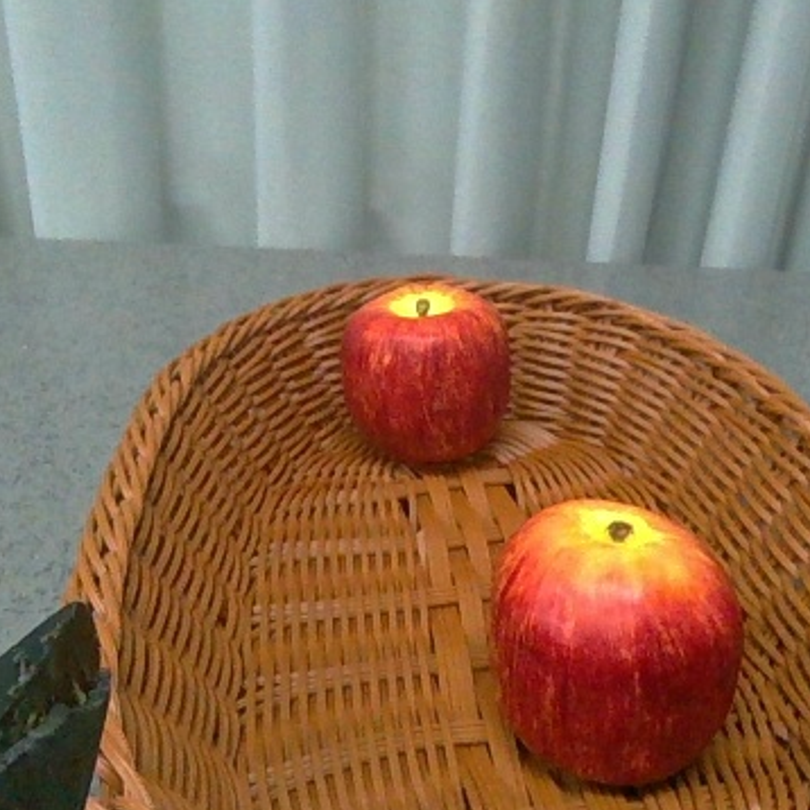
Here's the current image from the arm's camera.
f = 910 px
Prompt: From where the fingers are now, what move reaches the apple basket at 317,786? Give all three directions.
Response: 0.026 m to the left, then 0.137 m down, then 0.085 m forward

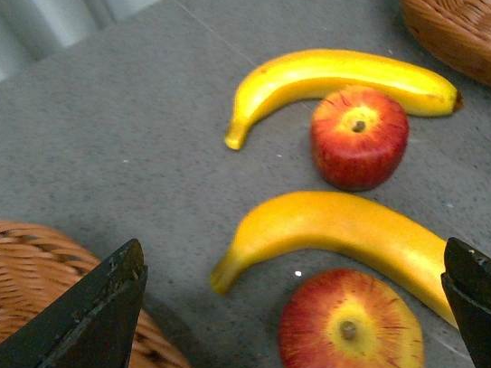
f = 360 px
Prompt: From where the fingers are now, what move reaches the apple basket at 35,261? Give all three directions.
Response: 0.136 m to the left, then 0.082 m down, then 0.076 m forward

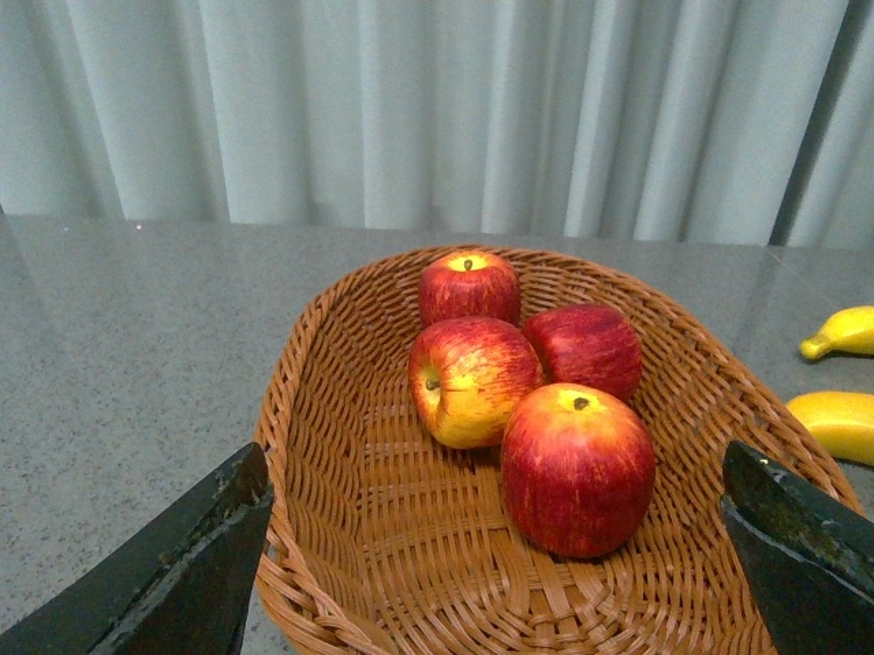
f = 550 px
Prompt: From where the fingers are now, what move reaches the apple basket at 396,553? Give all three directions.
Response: 0.027 m to the left, then 0.136 m down, then 0.084 m forward

